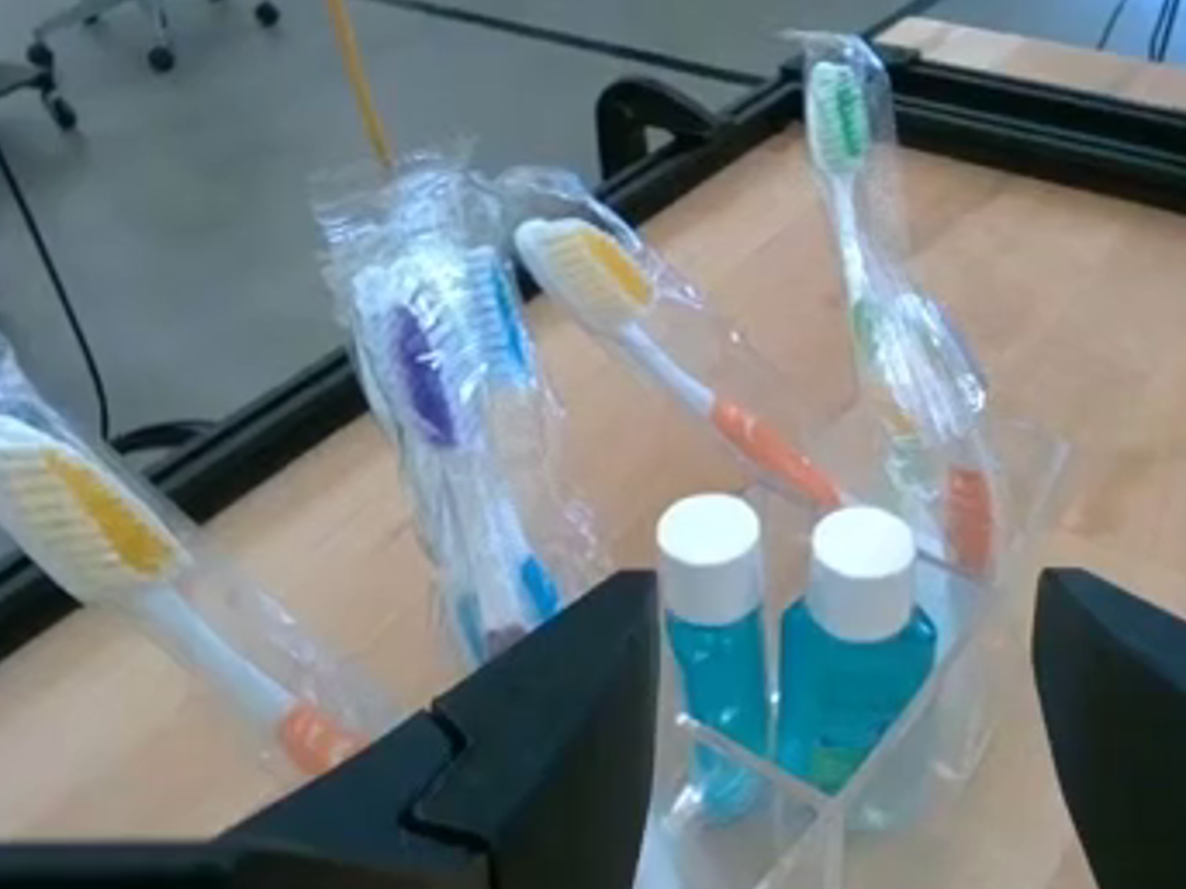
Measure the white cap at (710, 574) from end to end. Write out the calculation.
Actual span ≈ 2.8 cm
Opposite edges: (710, 496), (710, 624)
Span in pixels = 624 - 496 = 128 px
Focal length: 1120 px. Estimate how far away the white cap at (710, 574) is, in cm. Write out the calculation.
Depth = focal length × actual span / span in pixels = 1120 × 2.8 / 128 = 24.5 cm
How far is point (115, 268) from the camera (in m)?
2.237
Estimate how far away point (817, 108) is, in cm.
29.3
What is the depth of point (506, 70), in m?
2.918
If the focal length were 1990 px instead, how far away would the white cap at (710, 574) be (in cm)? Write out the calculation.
Depth = focal length × actual span / span in pixels = 1990 × 2.8 / 128 = 43.5 cm
